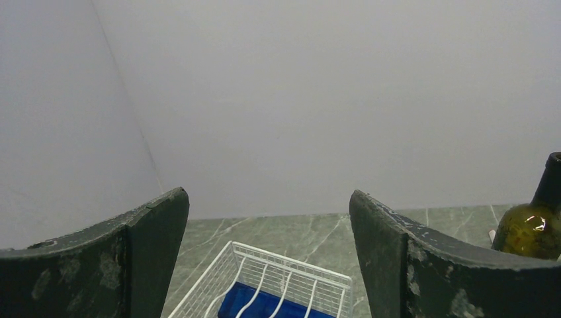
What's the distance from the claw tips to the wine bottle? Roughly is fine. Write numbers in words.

fifteen inches

